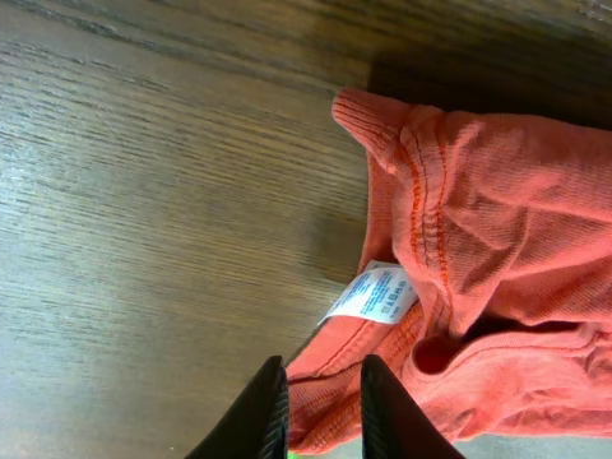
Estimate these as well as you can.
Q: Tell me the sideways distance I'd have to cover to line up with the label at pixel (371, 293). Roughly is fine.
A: right 15mm
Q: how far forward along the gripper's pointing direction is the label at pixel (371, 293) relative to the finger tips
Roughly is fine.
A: 45mm
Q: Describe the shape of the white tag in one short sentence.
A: The white tag is roughly rectangular.
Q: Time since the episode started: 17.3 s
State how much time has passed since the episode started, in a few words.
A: 17.3 s
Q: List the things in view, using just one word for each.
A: Cloth, tag, table, gripper
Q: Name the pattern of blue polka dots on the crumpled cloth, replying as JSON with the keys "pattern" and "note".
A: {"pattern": null, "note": "The cloth has no blue polka dots; it is a plain reddish colour."}
